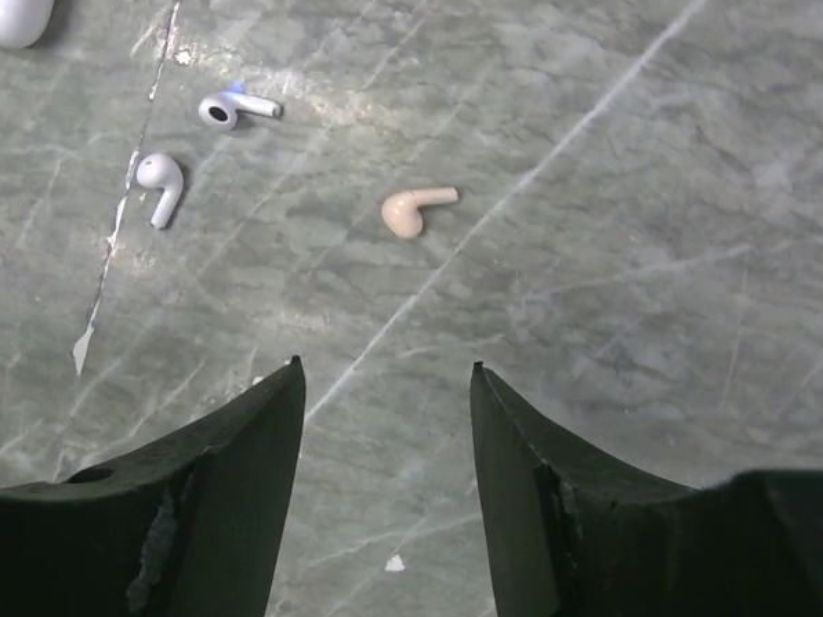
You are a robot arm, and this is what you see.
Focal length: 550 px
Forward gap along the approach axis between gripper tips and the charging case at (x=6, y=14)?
13.9 centimeters
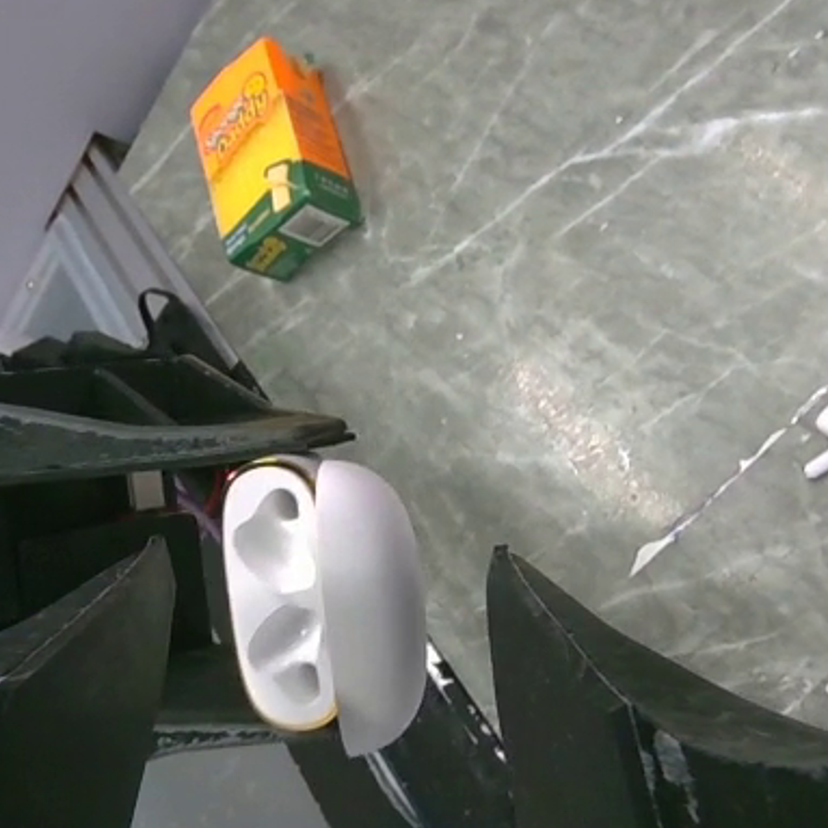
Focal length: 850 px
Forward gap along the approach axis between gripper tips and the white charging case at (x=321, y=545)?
0.6 centimeters
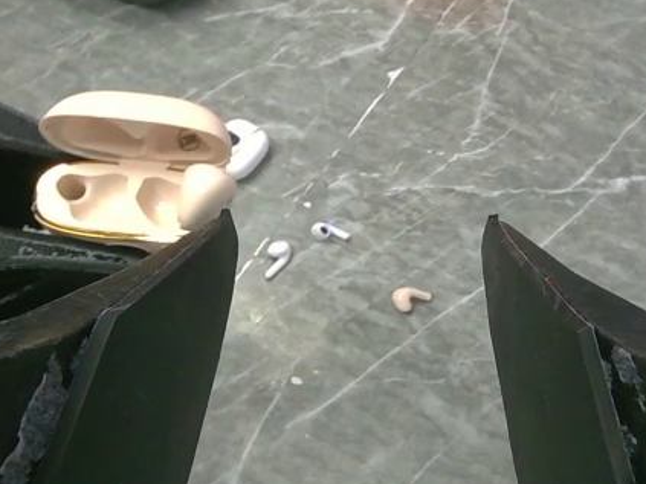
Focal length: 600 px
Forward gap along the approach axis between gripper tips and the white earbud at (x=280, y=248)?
17.0 centimeters
